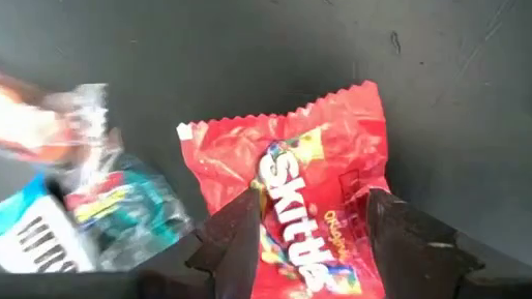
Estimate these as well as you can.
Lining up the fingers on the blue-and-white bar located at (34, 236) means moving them 9.5cm to the left and 1.2cm down.
